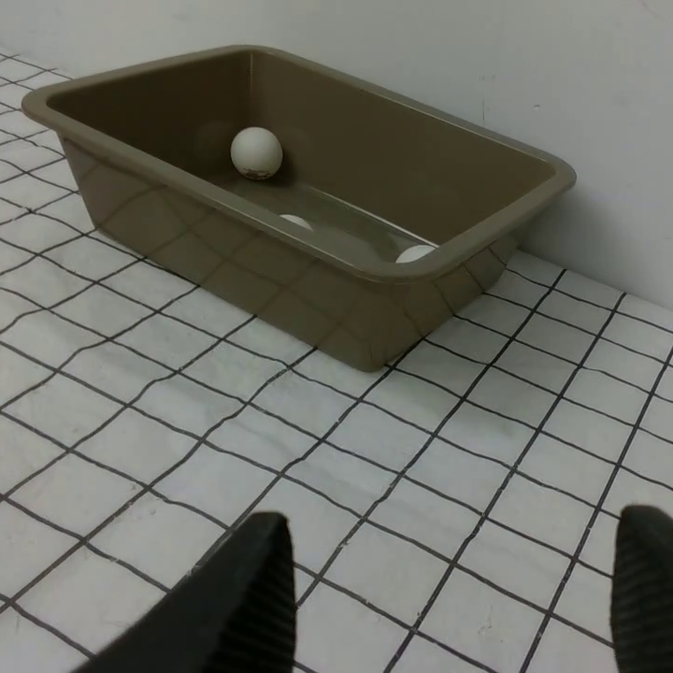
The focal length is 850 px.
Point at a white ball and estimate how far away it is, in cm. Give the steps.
Location: (254, 143)
Opposite edges: (231, 153), (282, 153)
Apparent span = 282 − 231 = 51 px
Real span ≈ 3.9 cm
Distance = focal length × real span ÷ apparent span = 850 × 3.9 ÷ 51 = 65.0 cm
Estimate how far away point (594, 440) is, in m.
0.480
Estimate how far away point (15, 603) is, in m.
0.348
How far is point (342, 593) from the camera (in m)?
0.370
